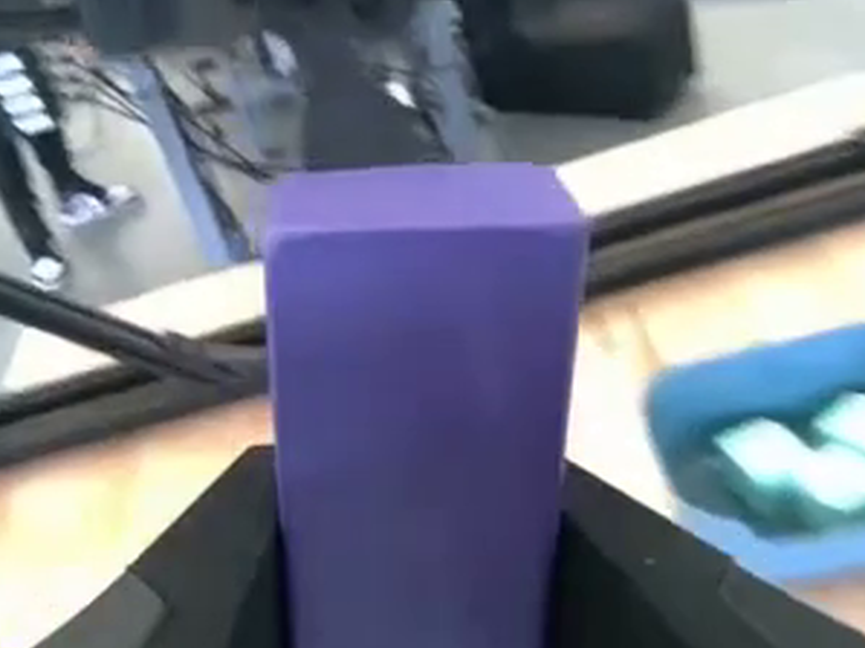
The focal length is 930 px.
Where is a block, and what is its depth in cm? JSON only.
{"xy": [423, 253], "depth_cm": 7.1}
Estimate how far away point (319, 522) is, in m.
0.081
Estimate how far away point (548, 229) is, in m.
0.071
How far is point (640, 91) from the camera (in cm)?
234.8
